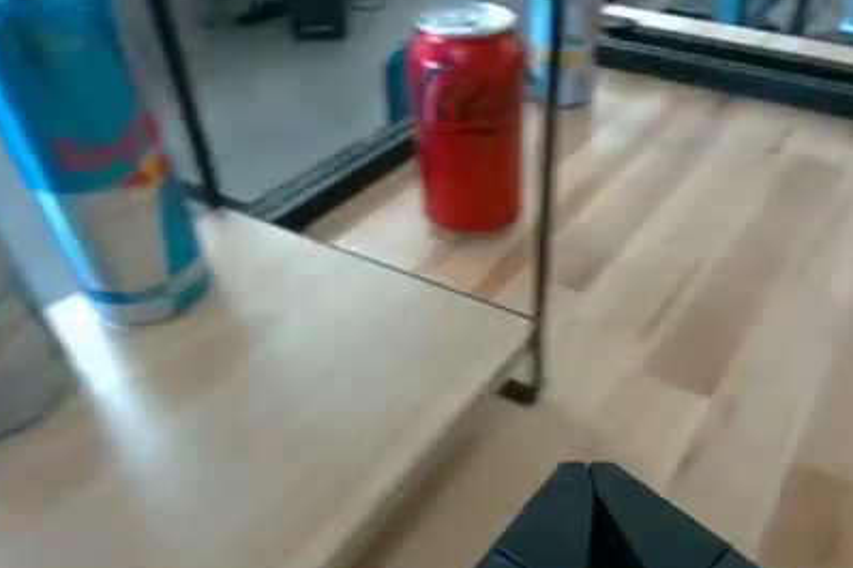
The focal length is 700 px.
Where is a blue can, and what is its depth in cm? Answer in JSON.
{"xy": [35, 28], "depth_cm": 22.4}
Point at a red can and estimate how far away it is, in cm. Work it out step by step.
Pixel: (464, 50)
Endpoints: (414, 117), (521, 117)
Apparent size = 521 − 414 = 107 px
Actual size ≈ 6.1 cm
Distance from the camera = focal length × actual size ÷ apparent size = 700 × 6.1 ÷ 107 = 39.9 cm
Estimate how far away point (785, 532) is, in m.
0.28
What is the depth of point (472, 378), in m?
0.28
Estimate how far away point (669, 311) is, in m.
0.39
